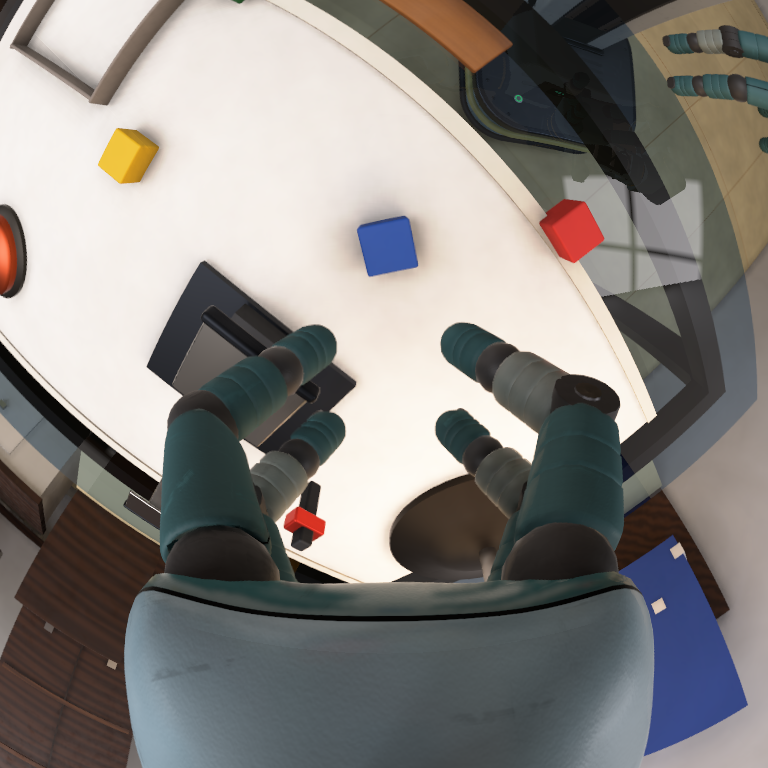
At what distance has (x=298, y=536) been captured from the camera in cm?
22.0

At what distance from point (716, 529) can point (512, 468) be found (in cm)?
118.5

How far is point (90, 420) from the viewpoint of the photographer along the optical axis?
1.092 feet

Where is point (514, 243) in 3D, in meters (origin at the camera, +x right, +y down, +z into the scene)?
(0.102, -0.110, 0.241)

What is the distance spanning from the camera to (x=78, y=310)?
25.7 centimetres

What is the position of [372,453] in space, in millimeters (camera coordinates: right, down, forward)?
(-12, 72, 351)

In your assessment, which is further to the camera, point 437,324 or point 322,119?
point 437,324

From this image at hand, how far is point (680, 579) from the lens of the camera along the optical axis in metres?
0.49

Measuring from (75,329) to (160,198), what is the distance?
190mm

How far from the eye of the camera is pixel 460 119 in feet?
0.62

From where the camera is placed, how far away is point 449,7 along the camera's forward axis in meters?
0.14

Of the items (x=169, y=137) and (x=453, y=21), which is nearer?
(x=453, y=21)

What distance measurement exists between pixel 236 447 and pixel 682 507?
1293 millimetres

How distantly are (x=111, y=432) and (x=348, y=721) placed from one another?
0.48m

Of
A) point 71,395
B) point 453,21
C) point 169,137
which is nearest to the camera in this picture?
point 453,21

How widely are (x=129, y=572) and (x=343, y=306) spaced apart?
125.6 cm

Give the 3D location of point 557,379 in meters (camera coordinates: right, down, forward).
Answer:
(0.043, -0.001, 0.078)

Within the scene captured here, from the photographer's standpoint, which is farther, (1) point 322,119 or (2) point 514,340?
(2) point 514,340

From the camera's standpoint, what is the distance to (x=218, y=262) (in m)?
0.25

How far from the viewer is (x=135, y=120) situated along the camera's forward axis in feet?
0.56

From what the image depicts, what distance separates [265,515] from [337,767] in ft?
0.28

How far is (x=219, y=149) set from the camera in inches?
7.77

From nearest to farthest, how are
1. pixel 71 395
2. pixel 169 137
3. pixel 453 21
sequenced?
pixel 453 21 → pixel 169 137 → pixel 71 395
